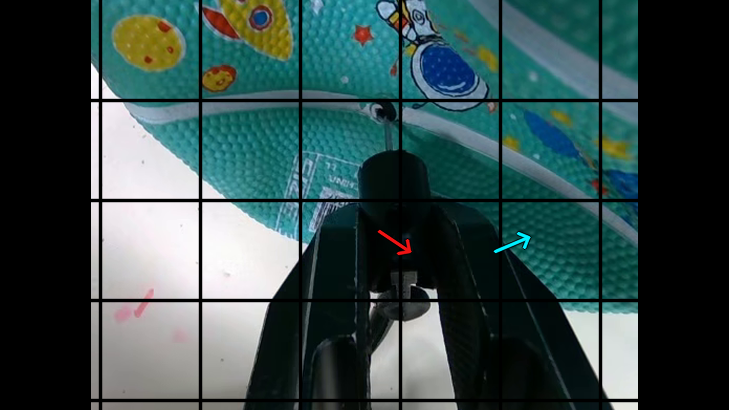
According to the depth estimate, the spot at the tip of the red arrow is 8.9 centimetres from the camera.
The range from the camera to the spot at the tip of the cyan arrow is 10.3 centimetres.
